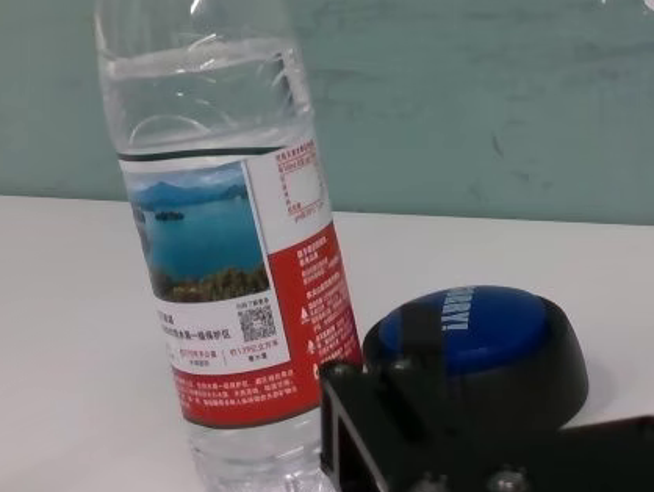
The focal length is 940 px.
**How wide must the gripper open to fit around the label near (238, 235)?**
about 5.9 centimetres

